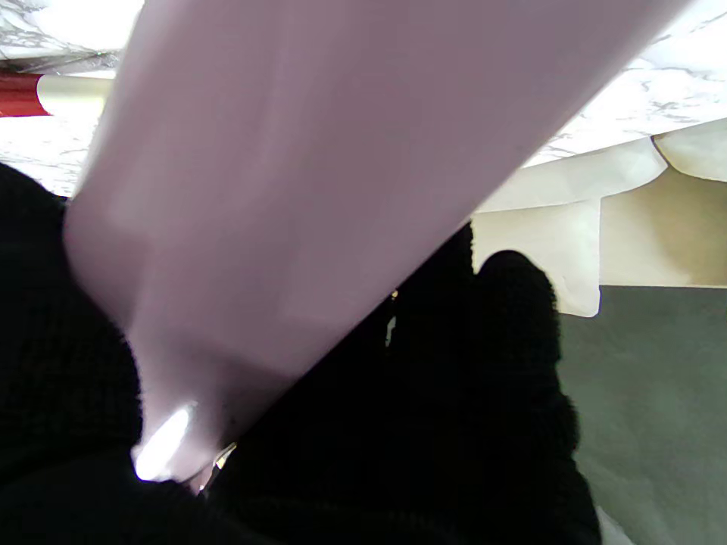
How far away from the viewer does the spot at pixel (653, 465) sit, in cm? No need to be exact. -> About 49 centimetres.
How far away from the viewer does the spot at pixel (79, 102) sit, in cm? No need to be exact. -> About 30 centimetres.
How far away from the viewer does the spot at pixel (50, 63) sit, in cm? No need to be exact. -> About 30 centimetres.
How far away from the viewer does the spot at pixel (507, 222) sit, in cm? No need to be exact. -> About 63 centimetres.
